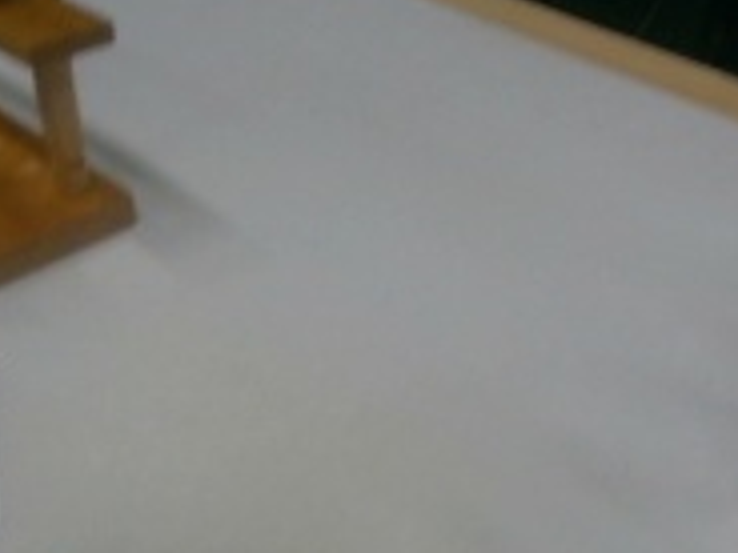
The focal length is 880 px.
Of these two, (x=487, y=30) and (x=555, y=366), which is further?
(x=487, y=30)

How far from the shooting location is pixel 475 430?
0.904ft

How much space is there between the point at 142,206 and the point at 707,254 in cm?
23.6

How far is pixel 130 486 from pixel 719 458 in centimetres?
17.9

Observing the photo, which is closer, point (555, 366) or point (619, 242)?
point (555, 366)

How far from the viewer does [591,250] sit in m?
0.362

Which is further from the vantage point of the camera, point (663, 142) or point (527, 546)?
point (663, 142)

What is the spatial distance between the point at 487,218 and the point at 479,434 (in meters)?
0.128

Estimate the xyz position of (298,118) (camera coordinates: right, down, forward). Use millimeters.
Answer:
(-36, -79, 443)

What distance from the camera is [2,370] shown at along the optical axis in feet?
0.926

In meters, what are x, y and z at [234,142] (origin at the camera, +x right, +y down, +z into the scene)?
(-0.065, -0.064, 0.419)

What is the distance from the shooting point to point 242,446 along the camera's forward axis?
0.862ft

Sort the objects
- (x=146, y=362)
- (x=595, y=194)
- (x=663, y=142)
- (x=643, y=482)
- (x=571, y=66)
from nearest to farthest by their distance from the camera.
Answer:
(x=643, y=482) < (x=146, y=362) < (x=595, y=194) < (x=663, y=142) < (x=571, y=66)

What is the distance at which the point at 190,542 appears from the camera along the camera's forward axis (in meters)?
0.234

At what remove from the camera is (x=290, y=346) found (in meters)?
0.302

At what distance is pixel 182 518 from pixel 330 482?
0.145ft

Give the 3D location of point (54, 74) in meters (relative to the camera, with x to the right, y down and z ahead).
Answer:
(-0.112, -0.072, 0.308)

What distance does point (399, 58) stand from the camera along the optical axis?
1.677ft

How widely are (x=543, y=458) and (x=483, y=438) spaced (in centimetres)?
1.9

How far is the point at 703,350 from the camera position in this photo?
1.030 ft

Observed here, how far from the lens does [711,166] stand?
1.399 ft

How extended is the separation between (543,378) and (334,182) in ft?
0.473

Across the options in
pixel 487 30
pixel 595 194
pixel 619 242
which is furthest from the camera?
pixel 487 30
